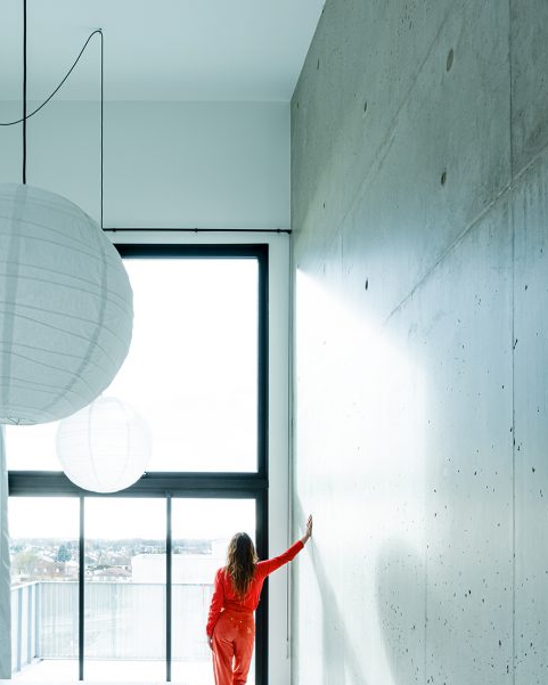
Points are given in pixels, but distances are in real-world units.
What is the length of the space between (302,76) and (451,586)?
4454mm

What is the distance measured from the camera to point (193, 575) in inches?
275

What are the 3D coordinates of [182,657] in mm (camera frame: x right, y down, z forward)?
(-603, 2079, 6976)

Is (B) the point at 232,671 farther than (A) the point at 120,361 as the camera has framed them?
Yes

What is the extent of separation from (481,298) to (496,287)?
119mm

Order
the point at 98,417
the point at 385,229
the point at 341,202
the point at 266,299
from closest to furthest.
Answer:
the point at 385,229 < the point at 341,202 < the point at 98,417 < the point at 266,299

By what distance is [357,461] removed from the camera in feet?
14.5

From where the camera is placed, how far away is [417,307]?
334cm

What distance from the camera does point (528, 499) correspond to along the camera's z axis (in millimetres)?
2287

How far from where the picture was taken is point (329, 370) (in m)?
5.28

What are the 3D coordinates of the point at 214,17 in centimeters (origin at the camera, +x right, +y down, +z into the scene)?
(-33, -182, 593)

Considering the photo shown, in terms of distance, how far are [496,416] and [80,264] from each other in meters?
1.03

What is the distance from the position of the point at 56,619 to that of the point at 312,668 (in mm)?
2088

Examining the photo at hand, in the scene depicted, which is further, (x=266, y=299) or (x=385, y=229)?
(x=266, y=299)

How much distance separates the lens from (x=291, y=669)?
268 inches

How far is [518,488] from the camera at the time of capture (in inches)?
92.4

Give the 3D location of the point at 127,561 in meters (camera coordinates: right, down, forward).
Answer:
(-0.98, 1.46, 7.01)

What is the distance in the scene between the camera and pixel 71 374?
95.5 inches

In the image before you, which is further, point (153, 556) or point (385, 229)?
point (153, 556)

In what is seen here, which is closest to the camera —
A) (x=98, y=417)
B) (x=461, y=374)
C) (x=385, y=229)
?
(x=461, y=374)

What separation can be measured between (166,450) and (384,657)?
3.51m

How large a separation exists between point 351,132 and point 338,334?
940mm

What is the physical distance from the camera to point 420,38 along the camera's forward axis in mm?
3357
